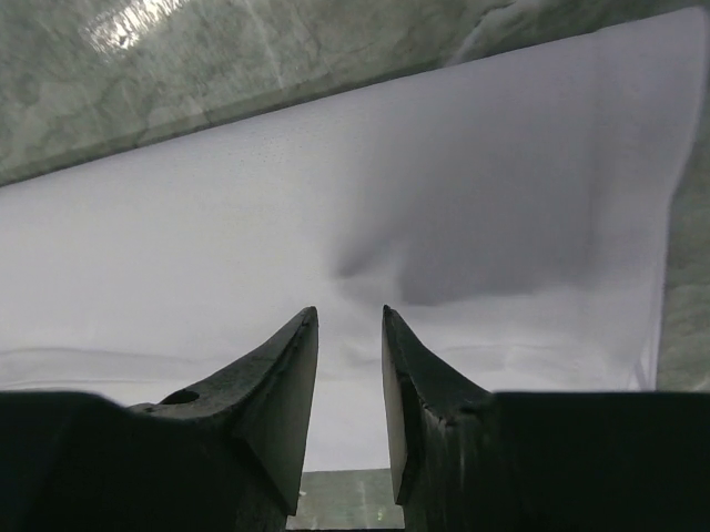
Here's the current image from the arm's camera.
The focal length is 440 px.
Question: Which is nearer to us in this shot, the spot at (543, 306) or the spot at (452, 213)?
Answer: It looks like the spot at (452, 213) is nearer.

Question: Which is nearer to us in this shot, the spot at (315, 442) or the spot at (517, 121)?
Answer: It looks like the spot at (517, 121) is nearer.

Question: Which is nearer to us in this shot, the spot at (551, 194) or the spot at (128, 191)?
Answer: It looks like the spot at (551, 194) is nearer.

